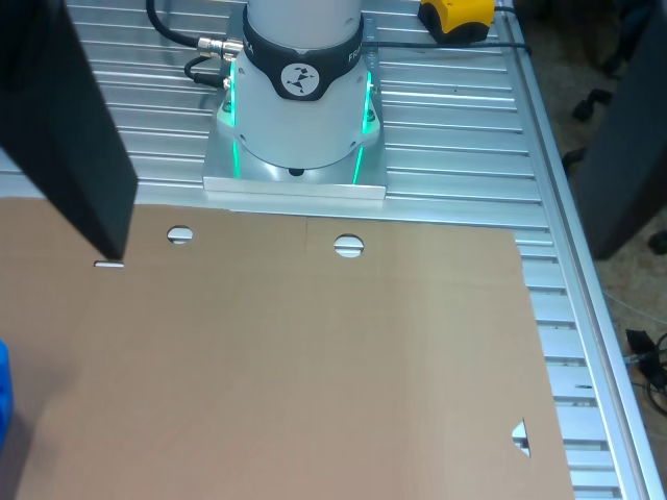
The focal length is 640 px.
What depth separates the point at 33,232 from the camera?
2.081 feet

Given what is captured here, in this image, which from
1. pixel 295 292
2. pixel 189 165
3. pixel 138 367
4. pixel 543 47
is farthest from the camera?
pixel 543 47

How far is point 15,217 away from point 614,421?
0.594 meters

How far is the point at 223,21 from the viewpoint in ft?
2.919

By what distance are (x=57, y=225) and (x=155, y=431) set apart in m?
0.246

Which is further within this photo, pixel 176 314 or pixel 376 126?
pixel 376 126

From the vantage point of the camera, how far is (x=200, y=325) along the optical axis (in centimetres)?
58.8

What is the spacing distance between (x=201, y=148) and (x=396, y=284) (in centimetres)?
27.6

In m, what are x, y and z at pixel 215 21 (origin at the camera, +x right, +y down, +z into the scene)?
(-0.166, -0.312, 0.888)

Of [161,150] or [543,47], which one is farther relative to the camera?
[543,47]

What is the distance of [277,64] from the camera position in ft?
1.874

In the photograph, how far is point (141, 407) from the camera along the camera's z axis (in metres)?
0.535

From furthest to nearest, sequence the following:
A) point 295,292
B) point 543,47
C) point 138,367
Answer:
point 543,47 > point 295,292 > point 138,367

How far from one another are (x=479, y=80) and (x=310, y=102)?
13.14 inches

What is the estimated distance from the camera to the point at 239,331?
1.926ft

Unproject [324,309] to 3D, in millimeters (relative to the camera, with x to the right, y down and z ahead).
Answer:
(-11, 58, 611)

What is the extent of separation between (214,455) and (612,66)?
2301mm

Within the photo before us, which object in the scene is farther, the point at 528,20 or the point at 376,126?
the point at 528,20

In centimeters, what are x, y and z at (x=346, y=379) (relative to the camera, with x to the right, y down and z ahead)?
(0.9, 11.6, 56.8)

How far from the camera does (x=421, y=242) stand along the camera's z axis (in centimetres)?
67.3

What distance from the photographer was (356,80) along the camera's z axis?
0.630 metres

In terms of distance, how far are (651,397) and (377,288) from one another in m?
1.252

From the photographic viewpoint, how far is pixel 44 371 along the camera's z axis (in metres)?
0.547
